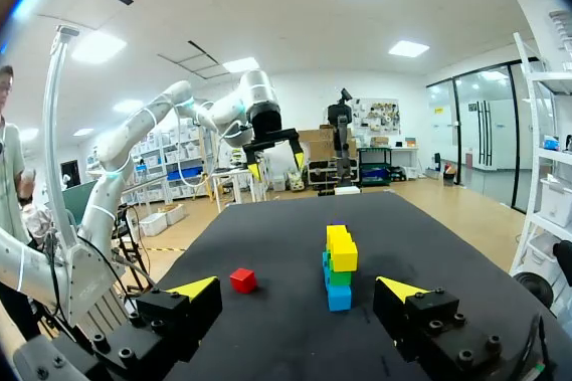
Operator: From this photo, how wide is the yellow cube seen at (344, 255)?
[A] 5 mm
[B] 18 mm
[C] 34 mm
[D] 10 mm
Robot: C
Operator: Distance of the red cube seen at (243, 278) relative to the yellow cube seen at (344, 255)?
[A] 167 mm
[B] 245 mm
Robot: A
